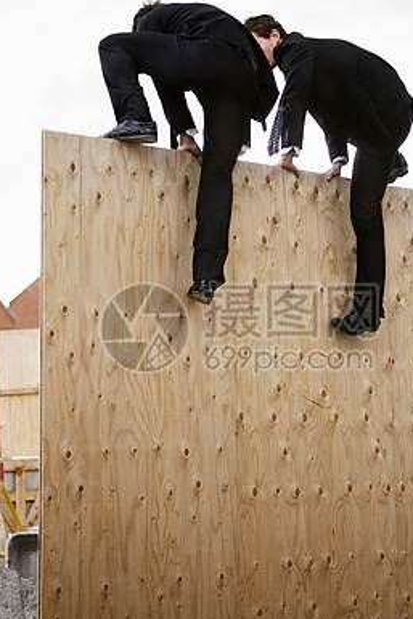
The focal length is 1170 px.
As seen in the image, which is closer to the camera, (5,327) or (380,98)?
(380,98)

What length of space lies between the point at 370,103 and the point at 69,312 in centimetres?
246

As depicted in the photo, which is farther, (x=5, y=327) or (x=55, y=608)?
(x=5, y=327)

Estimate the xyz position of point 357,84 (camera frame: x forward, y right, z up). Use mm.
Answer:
(7242, 936, 1394)

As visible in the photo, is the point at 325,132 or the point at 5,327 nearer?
the point at 325,132

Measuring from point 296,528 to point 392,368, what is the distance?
1.29 metres

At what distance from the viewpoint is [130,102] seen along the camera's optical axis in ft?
20.9

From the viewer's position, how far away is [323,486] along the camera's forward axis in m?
6.94

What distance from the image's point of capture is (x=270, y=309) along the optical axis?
688 centimetres

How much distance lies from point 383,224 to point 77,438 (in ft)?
8.42

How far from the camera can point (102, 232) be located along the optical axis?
6.24 metres

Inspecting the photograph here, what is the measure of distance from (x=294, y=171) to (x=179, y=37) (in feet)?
3.52

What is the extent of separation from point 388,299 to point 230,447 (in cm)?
162

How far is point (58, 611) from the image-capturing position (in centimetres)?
585

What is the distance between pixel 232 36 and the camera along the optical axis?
667 centimetres

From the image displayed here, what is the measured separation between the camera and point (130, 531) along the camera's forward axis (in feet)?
20.1

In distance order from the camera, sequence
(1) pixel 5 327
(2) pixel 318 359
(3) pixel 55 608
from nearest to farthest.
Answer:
(3) pixel 55 608 < (2) pixel 318 359 < (1) pixel 5 327

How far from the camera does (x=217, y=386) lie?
21.5ft

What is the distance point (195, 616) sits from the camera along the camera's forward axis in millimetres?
6264

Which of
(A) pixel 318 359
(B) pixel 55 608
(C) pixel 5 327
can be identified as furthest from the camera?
(C) pixel 5 327

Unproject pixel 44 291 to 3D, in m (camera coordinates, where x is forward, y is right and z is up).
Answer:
(5.99, -0.83, 0.09)

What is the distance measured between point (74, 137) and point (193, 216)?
0.82m

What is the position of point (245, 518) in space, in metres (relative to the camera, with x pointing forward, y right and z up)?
(6.54, 0.22, -1.17)
